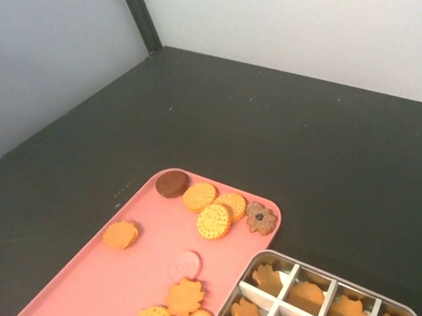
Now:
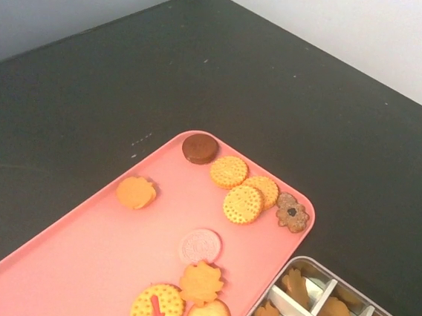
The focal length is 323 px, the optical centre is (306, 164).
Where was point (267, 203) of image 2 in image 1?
[236, 215]
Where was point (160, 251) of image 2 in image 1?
[147, 279]
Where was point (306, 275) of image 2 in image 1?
[279, 269]
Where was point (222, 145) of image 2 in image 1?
[191, 176]
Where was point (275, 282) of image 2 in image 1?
[242, 279]
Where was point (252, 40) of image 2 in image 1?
[210, 79]
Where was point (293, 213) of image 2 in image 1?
[261, 217]
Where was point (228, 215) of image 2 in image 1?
[203, 234]
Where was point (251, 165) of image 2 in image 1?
[219, 186]
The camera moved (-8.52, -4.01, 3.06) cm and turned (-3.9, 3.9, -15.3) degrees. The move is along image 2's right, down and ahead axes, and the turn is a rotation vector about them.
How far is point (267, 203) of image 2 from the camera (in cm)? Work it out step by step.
Match in image 1: (236, 215)
Lens distortion: small
With the camera's turn undone = (236, 215) rotated by (3.9, -3.9, 15.3) degrees = (205, 170)
Parallax in x = 205 − 267 = -62 px
Pixels from centre = 205 − 306 = -101 px
Depth = (focal length × move right − pixels from centre × move ahead) / parallax = (323 × (-8.52) − (-101) × 3.06) / (-62) = (-2751.96 − (-309.06)) / (-62) = -2442.9 / (-62) = 39.4 cm
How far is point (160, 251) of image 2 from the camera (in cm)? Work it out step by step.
Match in image 1: (147, 279)
Lens distortion: small
With the camera's turn undone = (147, 279) rotated by (3.9, -3.9, 15.3) degrees = (99, 210)
Parallax in x = 99 − 160 = -61 px
Pixels from centre = 99 − 306 = -207 px
Depth = (focal length × move right − pixels from centre × move ahead) / parallax = (323 × (-8.52) − (-207) × 3.06) / (-61) = (-2751.96 − (-633.42)) / (-61) = -2118.54 / (-61) = 34.7 cm
